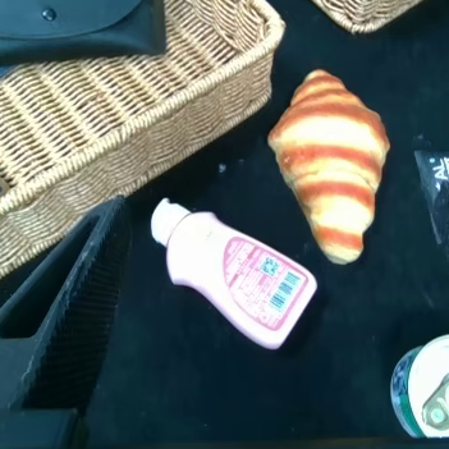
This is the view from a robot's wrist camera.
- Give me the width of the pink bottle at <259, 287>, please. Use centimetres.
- 4 centimetres.
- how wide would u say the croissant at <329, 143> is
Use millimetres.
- 77 millimetres.
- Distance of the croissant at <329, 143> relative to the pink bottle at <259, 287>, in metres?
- 0.11 metres.
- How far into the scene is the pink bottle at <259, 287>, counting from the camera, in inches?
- 10 inches.
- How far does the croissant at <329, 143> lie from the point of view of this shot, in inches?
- 11 inches.
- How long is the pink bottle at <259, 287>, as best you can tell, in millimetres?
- 109 millimetres.
